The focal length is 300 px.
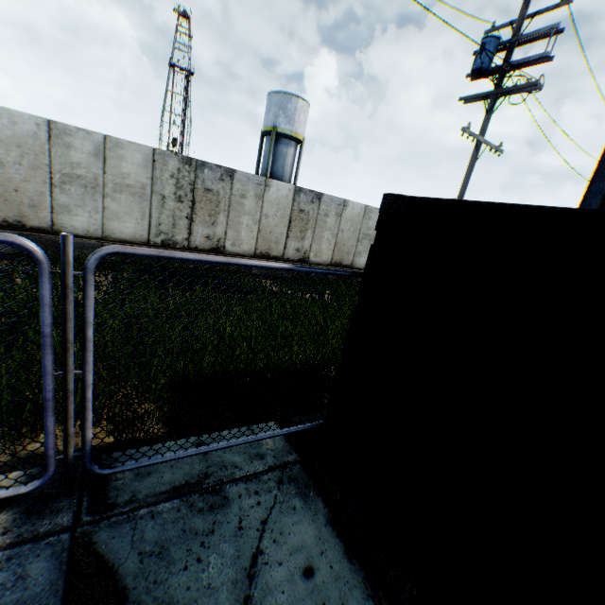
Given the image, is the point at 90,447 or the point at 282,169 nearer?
the point at 90,447

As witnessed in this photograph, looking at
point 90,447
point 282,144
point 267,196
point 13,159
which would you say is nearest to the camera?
point 90,447

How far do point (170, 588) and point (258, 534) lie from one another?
2.37 feet

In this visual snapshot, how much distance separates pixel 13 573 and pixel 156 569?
0.90 m

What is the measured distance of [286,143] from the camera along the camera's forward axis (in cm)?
2859

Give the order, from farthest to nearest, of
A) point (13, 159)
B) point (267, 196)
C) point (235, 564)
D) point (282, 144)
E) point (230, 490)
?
1. point (282, 144)
2. point (267, 196)
3. point (13, 159)
4. point (230, 490)
5. point (235, 564)

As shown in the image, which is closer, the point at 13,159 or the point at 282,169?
the point at 13,159

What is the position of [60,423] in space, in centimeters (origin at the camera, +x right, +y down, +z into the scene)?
(-271, 136, 339)

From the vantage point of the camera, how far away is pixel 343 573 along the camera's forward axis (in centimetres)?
244

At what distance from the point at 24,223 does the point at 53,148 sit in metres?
2.16

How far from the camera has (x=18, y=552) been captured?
7.02ft

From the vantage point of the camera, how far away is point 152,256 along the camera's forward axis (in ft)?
7.39

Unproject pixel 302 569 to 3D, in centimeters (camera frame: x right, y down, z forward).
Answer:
(0, 212, 241)

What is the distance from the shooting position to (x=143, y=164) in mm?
9047

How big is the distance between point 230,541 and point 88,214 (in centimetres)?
961

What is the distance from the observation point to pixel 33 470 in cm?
272

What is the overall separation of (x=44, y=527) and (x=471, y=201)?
161 inches

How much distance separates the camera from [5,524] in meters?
2.29

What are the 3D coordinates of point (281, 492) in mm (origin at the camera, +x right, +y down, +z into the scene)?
(-212, 1899, 3016)

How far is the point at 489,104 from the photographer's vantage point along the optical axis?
9.21m

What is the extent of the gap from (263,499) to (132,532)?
110 cm

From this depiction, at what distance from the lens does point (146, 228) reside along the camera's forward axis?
9.66m

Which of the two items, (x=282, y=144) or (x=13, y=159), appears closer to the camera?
(x=13, y=159)
